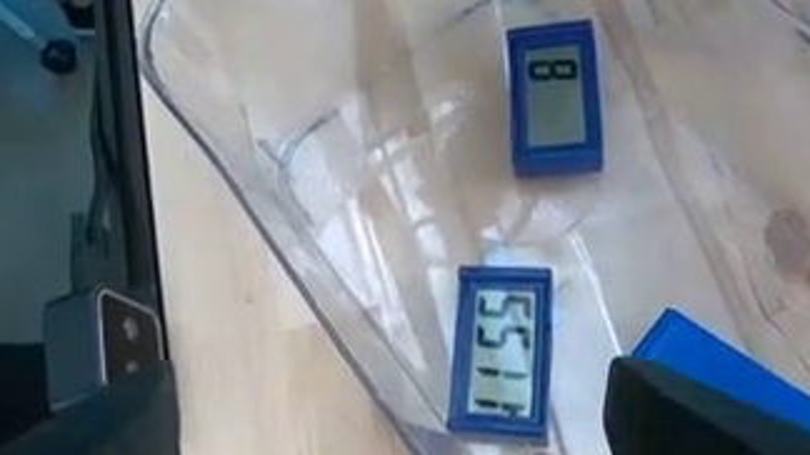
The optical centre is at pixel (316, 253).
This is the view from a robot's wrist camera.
- I'm trying to figure out where the blue rectangle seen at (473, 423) is compared to the tips of the gripper fingers. Can you give me x, y, z in cm? The axes follow the camera: x right, y down, z forward.
= (4.0, 4.2, 17.7)
- Hey, could you tell me where the small blue clock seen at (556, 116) sits relative to the gripper camera? Give me x, y, z in cm, with the axes defined as x right, y down, z forward.
= (8.9, -5.4, 32.1)
